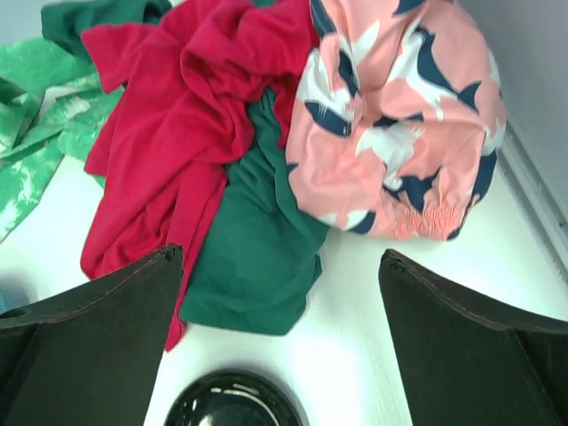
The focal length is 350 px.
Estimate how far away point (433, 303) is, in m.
0.094
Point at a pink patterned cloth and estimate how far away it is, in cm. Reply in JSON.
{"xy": [399, 120], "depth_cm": 31.4}
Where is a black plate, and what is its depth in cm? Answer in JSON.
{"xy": [227, 397], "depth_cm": 34.3}
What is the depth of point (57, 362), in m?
0.068
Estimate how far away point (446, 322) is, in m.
0.086
